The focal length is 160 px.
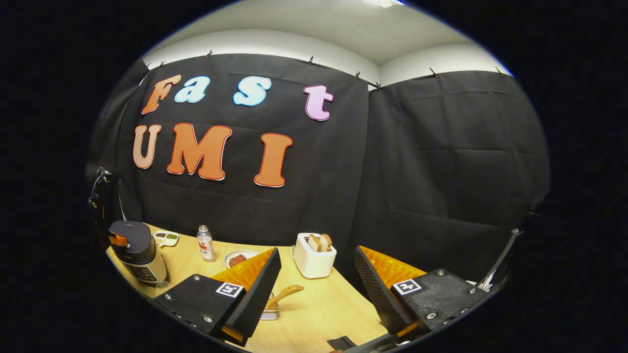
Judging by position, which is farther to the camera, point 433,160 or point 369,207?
point 369,207

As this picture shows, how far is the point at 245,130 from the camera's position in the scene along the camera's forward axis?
0.689m

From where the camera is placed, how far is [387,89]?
853 mm

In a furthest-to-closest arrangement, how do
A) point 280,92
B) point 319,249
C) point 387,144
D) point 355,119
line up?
point 355,119
point 387,144
point 280,92
point 319,249

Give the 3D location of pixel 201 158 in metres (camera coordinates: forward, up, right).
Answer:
(0.620, 0.118, -0.566)

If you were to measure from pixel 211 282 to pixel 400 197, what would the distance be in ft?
2.637

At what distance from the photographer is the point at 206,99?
0.577 m

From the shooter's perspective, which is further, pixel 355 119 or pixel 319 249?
pixel 355 119

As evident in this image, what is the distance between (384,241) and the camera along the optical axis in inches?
28.00

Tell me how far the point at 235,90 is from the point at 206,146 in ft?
1.211

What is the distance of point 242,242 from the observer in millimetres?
738

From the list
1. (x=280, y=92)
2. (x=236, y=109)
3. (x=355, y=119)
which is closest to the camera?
(x=236, y=109)

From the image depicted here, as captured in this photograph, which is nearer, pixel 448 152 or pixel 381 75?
pixel 448 152

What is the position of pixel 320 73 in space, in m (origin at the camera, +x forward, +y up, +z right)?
(0.793, 0.767, 0.026)

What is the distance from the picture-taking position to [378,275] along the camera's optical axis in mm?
87

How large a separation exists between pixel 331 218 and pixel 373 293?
852mm

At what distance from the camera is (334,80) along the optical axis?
833mm

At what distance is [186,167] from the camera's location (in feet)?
1.943

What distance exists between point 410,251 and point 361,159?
66.0 centimetres

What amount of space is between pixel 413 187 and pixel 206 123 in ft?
3.529

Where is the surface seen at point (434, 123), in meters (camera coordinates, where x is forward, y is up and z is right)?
(0.580, 0.319, 0.591)

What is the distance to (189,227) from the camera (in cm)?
62.1

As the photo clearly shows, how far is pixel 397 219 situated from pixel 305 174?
542mm
